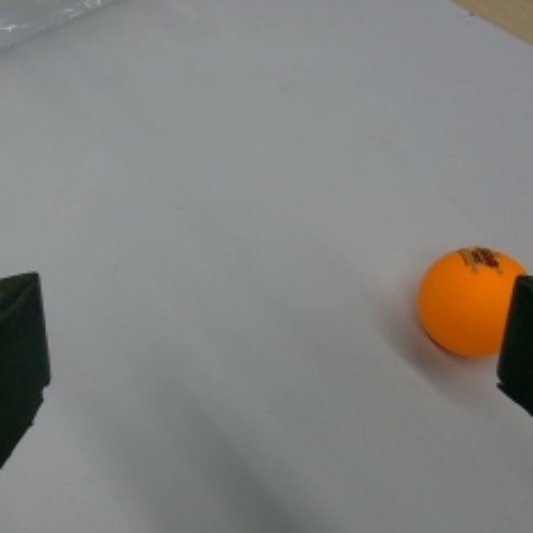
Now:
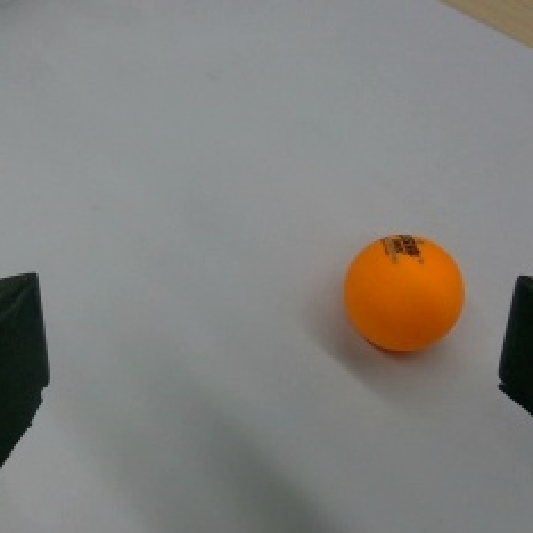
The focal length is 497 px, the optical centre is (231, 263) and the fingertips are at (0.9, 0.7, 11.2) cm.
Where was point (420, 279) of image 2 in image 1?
[497, 288]
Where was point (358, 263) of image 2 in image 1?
[434, 271]
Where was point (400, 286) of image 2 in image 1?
[477, 294]
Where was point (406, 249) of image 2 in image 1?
[485, 260]
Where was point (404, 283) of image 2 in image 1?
[480, 292]
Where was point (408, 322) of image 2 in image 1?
[484, 329]
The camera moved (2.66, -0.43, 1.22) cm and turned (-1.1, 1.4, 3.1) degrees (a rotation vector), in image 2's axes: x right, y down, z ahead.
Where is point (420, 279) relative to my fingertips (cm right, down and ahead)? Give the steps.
In image 1: (497, 288)
Lens distortion: small
Without the rotation = (497, 288) rotated by (1.1, -1.4, -3.1) degrees = (482, 264)
Disparity in x = 482 − 420 = 62 px
Pixels from centre = 482 − 231 = 251 px
Depth = (focal length × move right − pixels from centre × move ahead) / disparity = (497 × 2.66 − 251 × 1.22) / 62 = (1322.02 − 306.22) / 62 = 1015.8 / 62 = 16.4 cm
Right of the camera = (x − centre x) × depth / focal length = (420 − 231) × 16.4 / 497 = 6.2 cm
Down from the camera = (y − centre y) × depth / focal length = (279 − 263) × 16.4 / 497 = 0.5 cm
Offset = (right, down, depth) − fingertips = (6.2, 0.5, 16.4) − (0.9, 0.7, 11.2) = (5.3, -0.2, 5.2) cm
Would closing now pinch that exact spot? no
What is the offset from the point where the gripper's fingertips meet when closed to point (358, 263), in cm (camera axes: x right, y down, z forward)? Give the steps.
In image 1: (434, 271)
Lens distortion: small
Without the rotation = (434, 271) rotated by (1.1, -1.4, -3.1) degrees = (420, 251)
Disparity in x = 420 − 358 = 62 px
Pixels from centre = 420 − 231 = 189 px
Depth = (focal length × move right − pixels from centre × move ahead) / disparity = (497 × 2.66 − 189 × 1.22) / 62 = (1322.02 − 230.58) / 62 = 1091.44 / 62 = 17.6 cm
Right of the camera = (x − centre x) × depth / focal length = (358 − 231) × 17.6 / 497 = 4.5 cm
Down from the camera = (y − centre y) × depth / focal length = (263 − 263) × 17.6 / 497 = 0.0 cm
Offset = (right, down, depth) − fingertips = (4.5, 0.0, 17.6) − (0.9, 0.7, 11.2) = (3.6, -0.7, 6.4) cm
Would closing now pinch that exact spot? no
